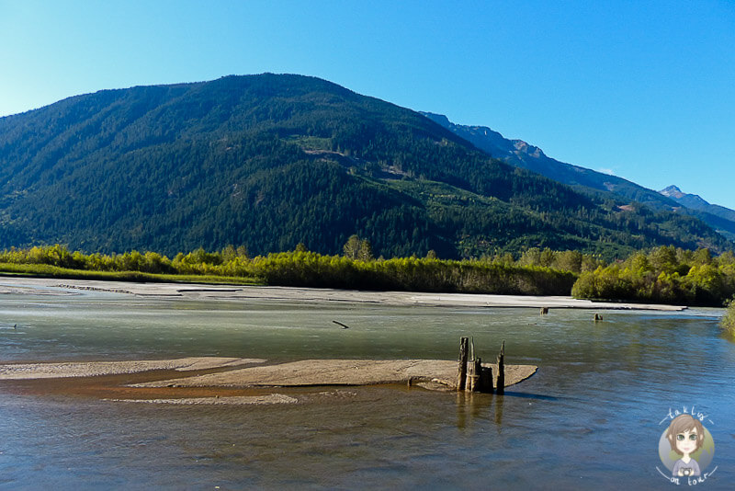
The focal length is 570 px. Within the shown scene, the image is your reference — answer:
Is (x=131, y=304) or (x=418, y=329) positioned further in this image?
(x=131, y=304)

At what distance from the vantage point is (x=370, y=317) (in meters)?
51.9

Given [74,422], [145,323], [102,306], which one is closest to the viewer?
[74,422]

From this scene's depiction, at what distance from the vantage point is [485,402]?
18828 millimetres

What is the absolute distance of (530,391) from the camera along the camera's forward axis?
20.9m

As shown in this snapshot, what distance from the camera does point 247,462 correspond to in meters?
12.4

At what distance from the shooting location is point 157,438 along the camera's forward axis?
1374 cm

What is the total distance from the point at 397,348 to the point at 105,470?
66.9ft

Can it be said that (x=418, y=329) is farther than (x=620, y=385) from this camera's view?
Yes

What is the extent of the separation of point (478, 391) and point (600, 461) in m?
6.65

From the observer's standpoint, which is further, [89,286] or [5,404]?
[89,286]

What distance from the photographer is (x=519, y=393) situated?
2036 cm

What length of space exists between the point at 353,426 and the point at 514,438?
431 cm

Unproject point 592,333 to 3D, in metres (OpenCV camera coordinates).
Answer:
(17.63, 6.89, 44.66)

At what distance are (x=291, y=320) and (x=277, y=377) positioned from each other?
79.7 ft

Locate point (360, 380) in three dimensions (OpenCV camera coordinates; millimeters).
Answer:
(-258, 5030, 21266)

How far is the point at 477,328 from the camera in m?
44.4

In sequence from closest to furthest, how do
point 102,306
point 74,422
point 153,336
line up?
point 74,422 < point 153,336 < point 102,306

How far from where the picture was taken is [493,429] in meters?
15.7

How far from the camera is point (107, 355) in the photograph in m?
24.7

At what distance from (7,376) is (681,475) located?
20.7m

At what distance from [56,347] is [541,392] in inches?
842

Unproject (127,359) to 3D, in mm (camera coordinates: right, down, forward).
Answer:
(-10048, 4784, 23797)
